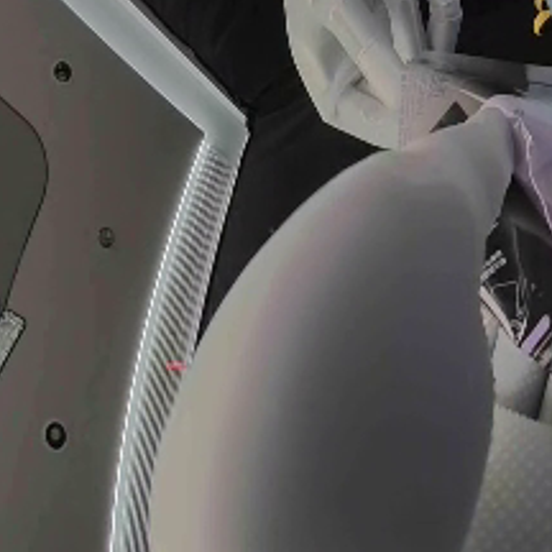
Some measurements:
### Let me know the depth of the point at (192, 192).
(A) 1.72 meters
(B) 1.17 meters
A

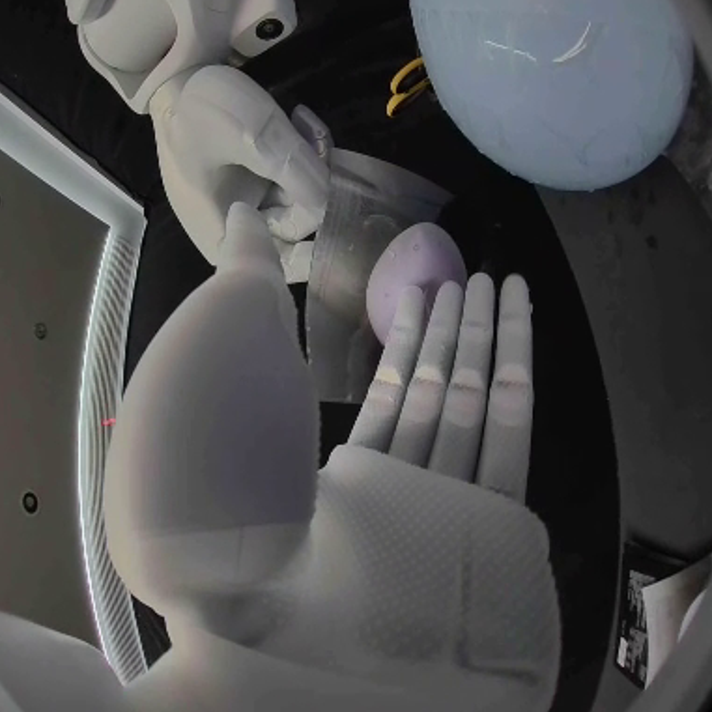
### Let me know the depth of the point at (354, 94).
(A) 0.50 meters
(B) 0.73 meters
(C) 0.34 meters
B

